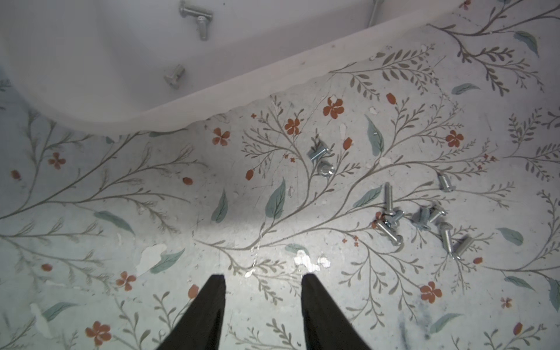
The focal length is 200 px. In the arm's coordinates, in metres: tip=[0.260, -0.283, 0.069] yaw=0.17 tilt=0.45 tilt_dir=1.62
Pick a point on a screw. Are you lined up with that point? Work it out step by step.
Screw: at (395, 238)
Going straight down, the gripper lands at: (264, 238)
Error right in the image ≈ 0.105 m
Error up in the image ≈ -0.001 m
Image right, in the arm's axes = (cos(yaw), sin(yaw)) = (cos(0.17), sin(0.17)) = (0.986, 0.169)
Image up, in the arm's axes = (-sin(yaw), cos(yaw)) = (-0.169, 0.986)
Move = error right × image right + error up × image up = 0.105 × (0.986, 0.169) + (-0.001) × (-0.169, 0.986) = (0.104, 0.017) m
Goal = tip + move = (0.260, -0.283) + (0.104, 0.017) = (0.364, -0.266) m
Length of the move = √(0.104² + 0.017²) = 0.105 m
Lined up (within 0.02 m)? 0.105 ≥ 0.02, so no
